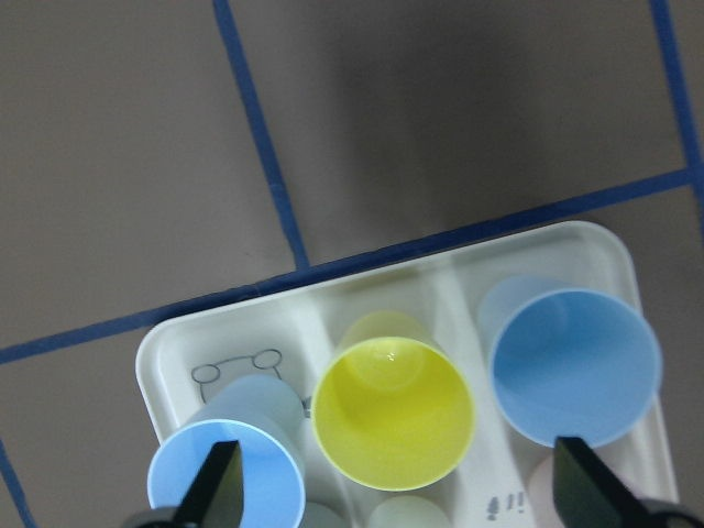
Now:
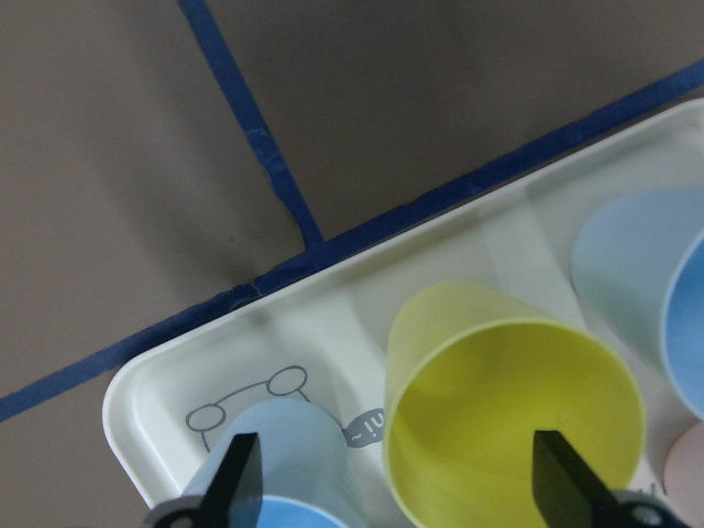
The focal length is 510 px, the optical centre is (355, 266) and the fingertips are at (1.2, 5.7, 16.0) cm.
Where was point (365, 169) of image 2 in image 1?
[344, 225]
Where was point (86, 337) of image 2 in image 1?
[135, 301]
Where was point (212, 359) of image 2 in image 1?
[218, 333]
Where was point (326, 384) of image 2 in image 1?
[293, 366]
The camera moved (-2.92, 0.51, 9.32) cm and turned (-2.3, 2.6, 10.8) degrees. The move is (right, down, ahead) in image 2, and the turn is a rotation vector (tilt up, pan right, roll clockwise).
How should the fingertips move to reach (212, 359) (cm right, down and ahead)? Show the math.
Match in image 1: (218, 333)
Lens distortion: small
With the camera's turn undone = (218, 333) rotated by (2.3, -2.6, -10.8) degrees = (207, 340)
Parallax in y = 340 - 359 = -19 px
Pixels from centre = 340 - 266 = 74 px
Depth = (focal length * move down - pixels from centre * move ahead) / parallax = (510 * 0.51 - 74 * 9.32) / (-19) = (260.1 - 689.68) / (-19) = -429.58 / (-19) = 22.6 cm
Right of the camera = (x - centre x) * depth / focal length = (212 - 355) * 22.6 / 510 = -6.3 cm
Down from the camera = (y - centre y) * depth / focal length = (359 - 266) * 22.6 / 510 = 4.1 cm
Offset = (right, down, depth) - fingertips = (-6.3, 4.1, 22.6) - (1.2, 5.7, 16.0) = (-7.5, -1.6, 6.6) cm
If I closed now, would that point be between the fingertips? no
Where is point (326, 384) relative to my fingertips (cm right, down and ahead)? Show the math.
Match in image 1: (293, 366)
Lens distortion: small
With the camera's turn undone = (293, 366) rotated by (2.3, -2.6, -10.8) degrees = (288, 357)
Parallax in x = 288 - 326 = -38 px
Pixels from centre = 288 - 355 = -67 px
Depth = (focal length * move right - pixels from centre * move ahead) / parallax = (510 * (-2.92) - (-67) * 9.32) / (-38) = (-1489.2 - (-624.44)) / (-38) = -864.76 / (-38) = 22.8 cm
Right of the camera = (x - centre x) * depth / focal length = (326 - 355) * 22.8 / 510 = -1.3 cm
Down from the camera = (y - centre y) * depth / focal length = (384 - 266) * 22.8 / 510 = 5.3 cm
Offset = (right, down, depth) - fingertips = (-1.3, 5.3, 22.8) - (1.2, 5.7, 16.0) = (-2.5, -0.4, 6.8) cm
If I closed now, would that point be between the fingertips? no
